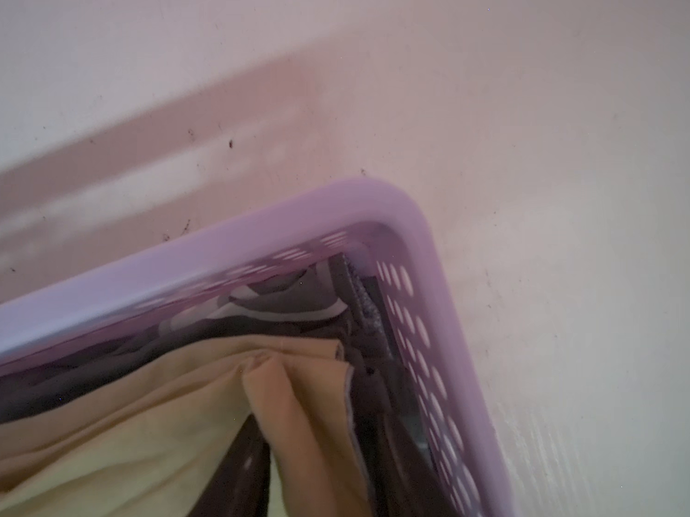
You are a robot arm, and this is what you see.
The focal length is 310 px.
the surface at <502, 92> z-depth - 16 cm
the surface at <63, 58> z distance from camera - 16 cm
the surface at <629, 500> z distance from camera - 16 cm
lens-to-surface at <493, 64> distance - 16 cm
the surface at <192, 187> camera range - 16 cm
